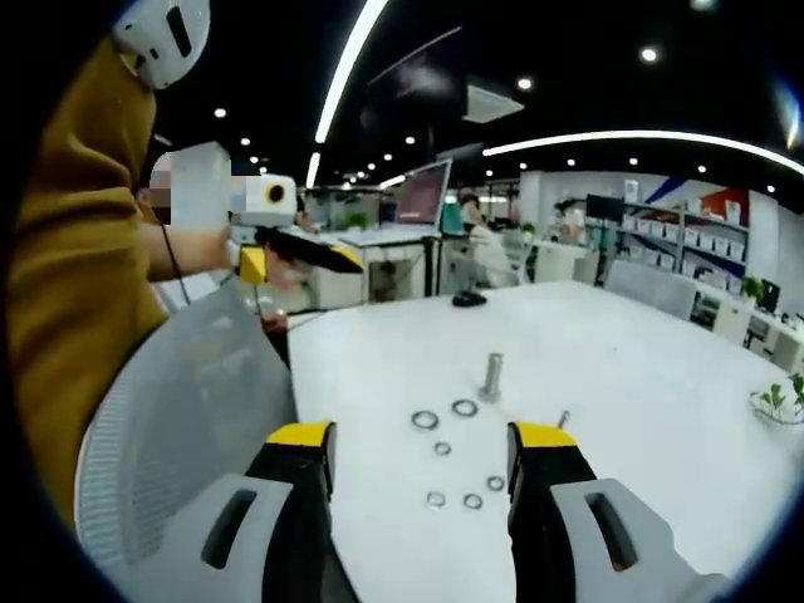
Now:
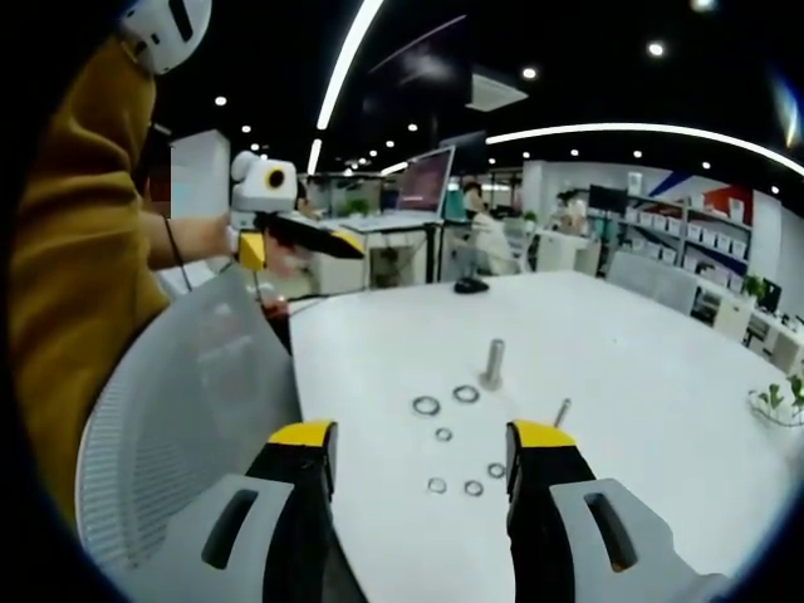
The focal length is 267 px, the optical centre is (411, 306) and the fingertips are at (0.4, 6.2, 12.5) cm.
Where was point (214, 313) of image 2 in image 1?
[214, 326]
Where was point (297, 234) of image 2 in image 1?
[296, 248]
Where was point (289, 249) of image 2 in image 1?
[289, 263]
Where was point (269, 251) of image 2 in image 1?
[270, 266]
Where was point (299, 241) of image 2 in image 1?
[299, 256]
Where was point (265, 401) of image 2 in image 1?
[263, 415]
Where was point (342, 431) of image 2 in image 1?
[341, 433]
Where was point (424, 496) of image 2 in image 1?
[423, 510]
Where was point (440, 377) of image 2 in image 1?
[438, 391]
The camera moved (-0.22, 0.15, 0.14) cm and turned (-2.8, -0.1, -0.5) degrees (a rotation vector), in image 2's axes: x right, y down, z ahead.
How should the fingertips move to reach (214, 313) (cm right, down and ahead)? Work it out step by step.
Same point in image 1: (214, 326)
Lens distortion: too large to triangulate
Depth: about 23.7 cm
Right of the camera: about -21.9 cm
Down from the camera: about 0.7 cm
From the fingertips = (right, down, depth) - fingertips = (-21.9, 0.7, 23.7) - (0.4, 6.2, 12.5) = (-22.3, -5.5, 11.2) cm
Between the fingers? no
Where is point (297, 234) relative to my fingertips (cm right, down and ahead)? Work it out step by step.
Same point in image 1: (296, 248)
Lens distortion: small
With the camera's turn undone = (296, 248) rotated by (2.8, 0.1, 0.5) degrees = (296, 233)
Shift in x = 296 - 297 = -1 px, too small to triangulate
Depth: about 27.9 cm
Right of the camera: about -13.2 cm
Down from the camera: about -8.4 cm
From the fingertips = (right, down, depth) - fingertips = (-13.2, -8.4, 27.9) - (0.4, 6.2, 12.5) = (-13.6, -14.6, 15.4) cm
Between the fingers? no
